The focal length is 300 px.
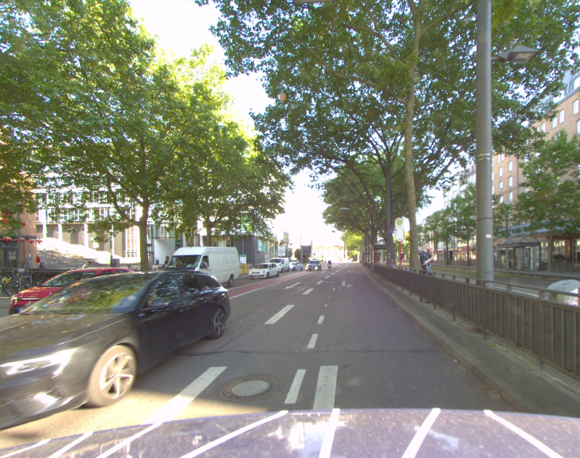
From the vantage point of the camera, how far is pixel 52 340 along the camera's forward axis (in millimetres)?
3485

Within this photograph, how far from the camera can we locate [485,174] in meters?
4.77

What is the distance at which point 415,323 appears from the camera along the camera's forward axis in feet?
20.8

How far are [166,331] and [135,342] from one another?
51 centimetres

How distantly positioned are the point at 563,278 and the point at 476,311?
710 inches

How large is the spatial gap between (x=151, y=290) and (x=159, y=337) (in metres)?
0.75

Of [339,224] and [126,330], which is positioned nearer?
[126,330]

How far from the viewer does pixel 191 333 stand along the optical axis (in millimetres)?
5103

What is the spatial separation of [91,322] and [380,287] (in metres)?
12.5

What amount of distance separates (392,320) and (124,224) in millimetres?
25647

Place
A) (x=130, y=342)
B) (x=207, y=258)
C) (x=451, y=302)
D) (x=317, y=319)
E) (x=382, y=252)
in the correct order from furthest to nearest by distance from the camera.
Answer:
(x=382, y=252) > (x=207, y=258) > (x=317, y=319) > (x=451, y=302) > (x=130, y=342)

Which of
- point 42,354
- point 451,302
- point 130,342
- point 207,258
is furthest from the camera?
point 207,258

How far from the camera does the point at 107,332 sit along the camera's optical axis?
3.66 meters

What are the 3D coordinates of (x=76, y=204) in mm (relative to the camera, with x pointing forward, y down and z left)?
(23039, -1512, 14134)

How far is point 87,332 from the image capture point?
3.70 m

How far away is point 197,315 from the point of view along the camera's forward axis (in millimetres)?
5362

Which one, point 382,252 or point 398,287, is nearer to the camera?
point 398,287

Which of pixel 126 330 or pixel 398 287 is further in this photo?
pixel 398 287

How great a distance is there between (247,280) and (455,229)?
3289 centimetres

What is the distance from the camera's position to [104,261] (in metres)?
57.4

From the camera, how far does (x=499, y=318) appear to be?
12.3ft

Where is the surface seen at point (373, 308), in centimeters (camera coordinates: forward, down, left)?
(921, 260, -278)

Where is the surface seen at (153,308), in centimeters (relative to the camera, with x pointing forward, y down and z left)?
(505, 129, 213)
